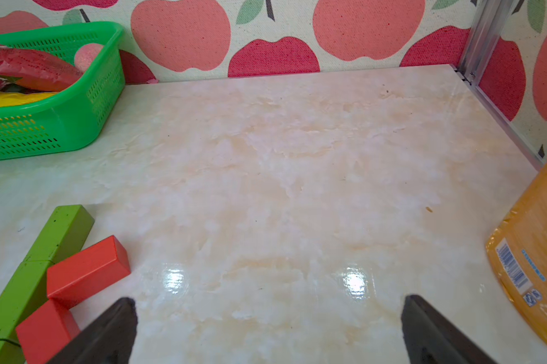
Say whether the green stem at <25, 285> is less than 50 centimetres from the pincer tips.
yes
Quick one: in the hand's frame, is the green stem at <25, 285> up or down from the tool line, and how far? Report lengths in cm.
down by 12.2
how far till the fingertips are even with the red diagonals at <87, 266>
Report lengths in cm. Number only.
12.5
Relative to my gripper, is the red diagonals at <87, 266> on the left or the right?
left
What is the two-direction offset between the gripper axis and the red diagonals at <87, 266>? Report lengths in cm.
left by 16.6 and down by 11.3
